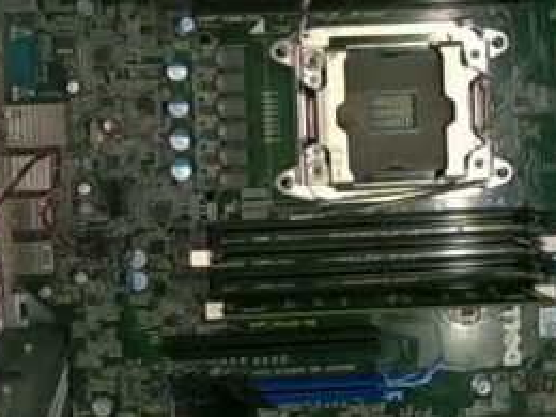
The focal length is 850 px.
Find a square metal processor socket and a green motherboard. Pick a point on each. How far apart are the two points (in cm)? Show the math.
Square metal processor socket: at (392, 103), depth ≈ 35.7 cm
Green motherboard: at (490, 317), depth ≈ 36.4 cm
Gap in the image plane ≈ 10.3 cm
Depth gap = 36.4 - 35.7 = 0.7 cm
Straight-line distance = √(gap in the image plane² + depth gap²) = √(10.3² + 0.7²) = 10.3 cm
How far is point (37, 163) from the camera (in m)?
0.33
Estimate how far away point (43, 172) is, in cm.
32.7
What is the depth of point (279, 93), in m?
0.36
